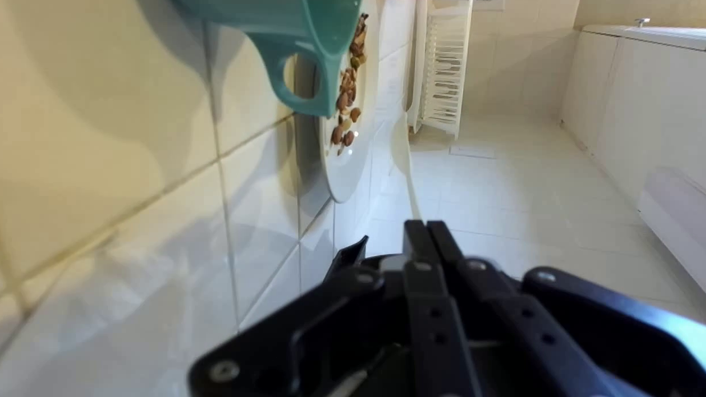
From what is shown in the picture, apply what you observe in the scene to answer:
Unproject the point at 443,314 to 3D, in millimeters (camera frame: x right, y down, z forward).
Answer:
(21, 27, 97)

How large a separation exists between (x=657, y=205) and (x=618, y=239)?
78 millimetres

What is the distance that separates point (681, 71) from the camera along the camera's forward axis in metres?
0.724

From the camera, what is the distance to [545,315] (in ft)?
0.318

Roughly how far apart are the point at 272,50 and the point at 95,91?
7.0 centimetres

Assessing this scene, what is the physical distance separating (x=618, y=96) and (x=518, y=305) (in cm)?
108.7

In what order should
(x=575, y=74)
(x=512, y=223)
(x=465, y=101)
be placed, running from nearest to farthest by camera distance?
(x=512, y=223) → (x=575, y=74) → (x=465, y=101)

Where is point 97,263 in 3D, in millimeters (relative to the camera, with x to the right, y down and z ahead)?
(-86, 22, 141)

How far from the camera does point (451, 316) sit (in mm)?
96

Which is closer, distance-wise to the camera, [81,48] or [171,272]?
[81,48]

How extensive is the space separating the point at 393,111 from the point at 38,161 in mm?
795

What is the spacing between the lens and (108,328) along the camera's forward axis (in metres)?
0.148

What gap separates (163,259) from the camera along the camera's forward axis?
0.590ft

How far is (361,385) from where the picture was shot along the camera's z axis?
86mm

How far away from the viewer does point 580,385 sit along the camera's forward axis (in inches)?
2.88

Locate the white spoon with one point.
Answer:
[405, 159]

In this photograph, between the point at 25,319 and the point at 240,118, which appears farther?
the point at 240,118

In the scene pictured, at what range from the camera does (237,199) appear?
9.48 inches
